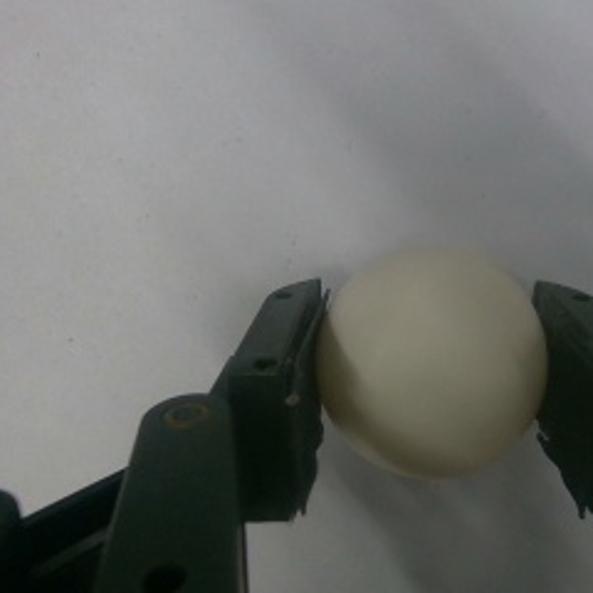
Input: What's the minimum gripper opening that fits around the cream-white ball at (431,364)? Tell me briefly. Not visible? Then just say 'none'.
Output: 3.6 cm or so.
